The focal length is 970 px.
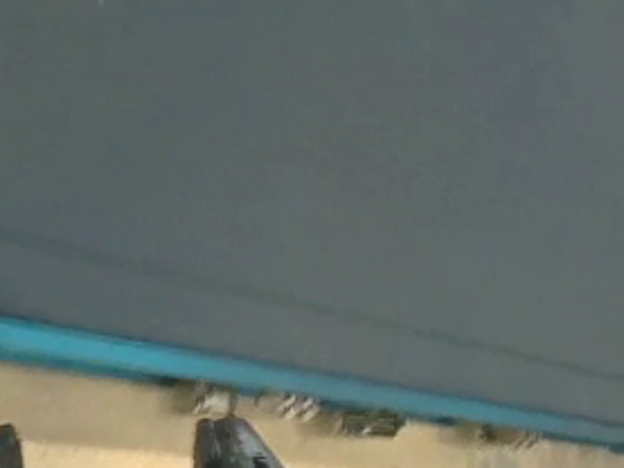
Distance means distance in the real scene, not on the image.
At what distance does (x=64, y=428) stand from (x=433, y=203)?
0.394ft

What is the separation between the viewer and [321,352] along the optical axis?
0.23m

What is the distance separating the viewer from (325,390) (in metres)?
0.24

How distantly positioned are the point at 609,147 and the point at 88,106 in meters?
0.23

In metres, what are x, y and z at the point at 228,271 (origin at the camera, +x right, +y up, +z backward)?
(-0.019, -0.008, -0.217)

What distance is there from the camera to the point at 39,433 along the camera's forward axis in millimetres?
222

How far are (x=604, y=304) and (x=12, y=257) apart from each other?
231 mm

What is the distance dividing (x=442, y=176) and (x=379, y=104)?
3.2 cm

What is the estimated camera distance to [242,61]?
230 millimetres

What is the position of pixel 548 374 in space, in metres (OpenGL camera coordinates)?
(0.072, -0.044, -0.311)

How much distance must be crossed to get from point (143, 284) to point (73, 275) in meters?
0.02

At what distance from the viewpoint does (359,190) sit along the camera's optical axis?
0.839ft

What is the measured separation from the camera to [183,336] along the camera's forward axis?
0.668 ft

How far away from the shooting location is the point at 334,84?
0.834ft

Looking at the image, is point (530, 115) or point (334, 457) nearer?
point (334, 457)

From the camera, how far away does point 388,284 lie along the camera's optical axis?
0.849 ft

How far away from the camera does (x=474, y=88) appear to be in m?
0.30

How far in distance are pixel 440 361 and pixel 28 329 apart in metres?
0.13

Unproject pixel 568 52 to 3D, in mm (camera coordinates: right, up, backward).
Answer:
(86, 62, -352)
